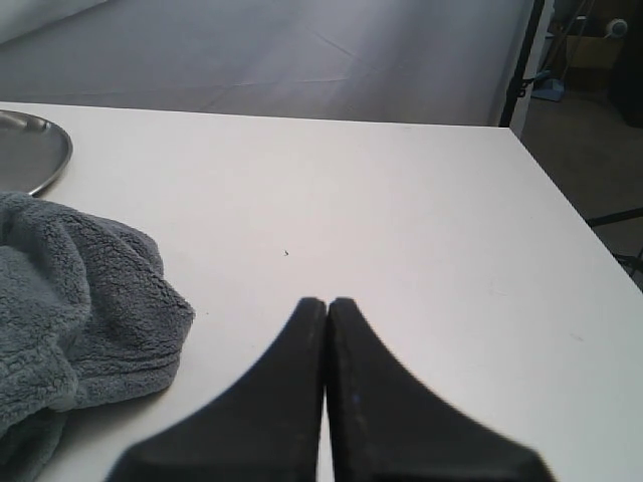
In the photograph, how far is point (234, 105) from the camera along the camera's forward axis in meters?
1.123

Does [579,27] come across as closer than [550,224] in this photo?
No

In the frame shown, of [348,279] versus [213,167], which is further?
[213,167]

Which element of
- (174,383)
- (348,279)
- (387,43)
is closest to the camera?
(174,383)

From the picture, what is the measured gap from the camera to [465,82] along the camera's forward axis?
3.652 ft

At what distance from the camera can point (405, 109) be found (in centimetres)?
113.6

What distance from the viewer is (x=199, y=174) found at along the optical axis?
524 millimetres

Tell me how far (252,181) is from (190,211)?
3.29 inches

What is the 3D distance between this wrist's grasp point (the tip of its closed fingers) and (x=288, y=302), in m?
0.257

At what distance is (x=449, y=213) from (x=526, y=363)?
18.8 cm

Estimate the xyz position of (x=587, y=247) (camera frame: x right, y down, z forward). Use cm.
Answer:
(25.0, 2.6, 47.0)

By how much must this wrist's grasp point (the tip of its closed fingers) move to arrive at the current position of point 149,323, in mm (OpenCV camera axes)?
(-100, 26, 164)

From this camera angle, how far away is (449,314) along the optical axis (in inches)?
14.88

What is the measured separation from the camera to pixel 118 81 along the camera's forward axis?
109.2cm

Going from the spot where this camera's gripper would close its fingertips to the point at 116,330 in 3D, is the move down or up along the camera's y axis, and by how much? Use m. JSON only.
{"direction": "down", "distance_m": 0.028}

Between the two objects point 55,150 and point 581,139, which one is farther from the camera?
point 581,139

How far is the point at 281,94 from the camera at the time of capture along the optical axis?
1.112m

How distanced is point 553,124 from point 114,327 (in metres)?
2.782

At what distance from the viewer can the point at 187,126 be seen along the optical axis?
24.56 inches

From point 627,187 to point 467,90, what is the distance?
1.384m

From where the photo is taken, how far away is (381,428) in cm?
6.3

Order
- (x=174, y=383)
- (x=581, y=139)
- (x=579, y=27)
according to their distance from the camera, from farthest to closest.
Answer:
(x=579, y=27) → (x=581, y=139) → (x=174, y=383)

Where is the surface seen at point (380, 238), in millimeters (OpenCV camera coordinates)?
(54, 17, 453)

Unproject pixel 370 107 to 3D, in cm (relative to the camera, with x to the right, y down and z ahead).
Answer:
(11.2, -25.6, 112.9)

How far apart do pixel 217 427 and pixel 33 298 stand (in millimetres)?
201

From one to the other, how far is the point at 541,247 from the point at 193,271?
31.4 centimetres

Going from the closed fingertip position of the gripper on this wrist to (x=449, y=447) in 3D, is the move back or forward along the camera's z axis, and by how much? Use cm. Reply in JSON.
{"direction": "back", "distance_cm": 6.3}
